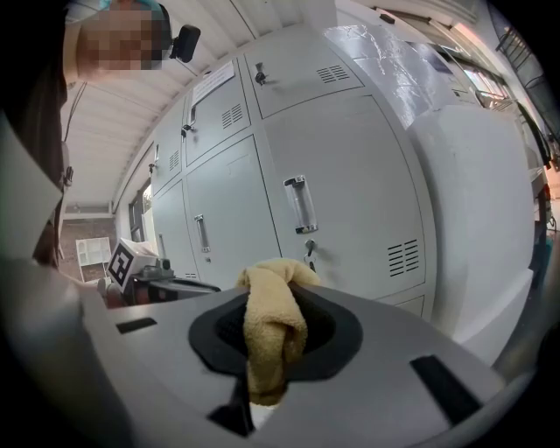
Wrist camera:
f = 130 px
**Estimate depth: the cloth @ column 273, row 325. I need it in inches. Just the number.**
2.7

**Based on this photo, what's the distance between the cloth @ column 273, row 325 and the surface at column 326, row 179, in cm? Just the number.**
24.2

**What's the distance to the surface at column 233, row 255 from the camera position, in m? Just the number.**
0.318

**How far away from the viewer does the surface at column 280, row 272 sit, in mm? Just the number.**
101

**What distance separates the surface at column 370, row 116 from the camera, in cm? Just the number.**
20.1

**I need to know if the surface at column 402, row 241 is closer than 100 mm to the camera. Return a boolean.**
false

